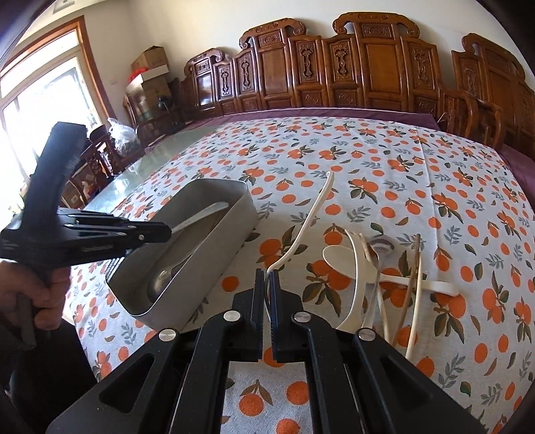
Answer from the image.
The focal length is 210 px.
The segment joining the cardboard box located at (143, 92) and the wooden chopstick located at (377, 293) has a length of 2175 millimetres.
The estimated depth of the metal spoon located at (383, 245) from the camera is 204 millimetres.
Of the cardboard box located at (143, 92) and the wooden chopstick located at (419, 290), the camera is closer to the wooden chopstick.
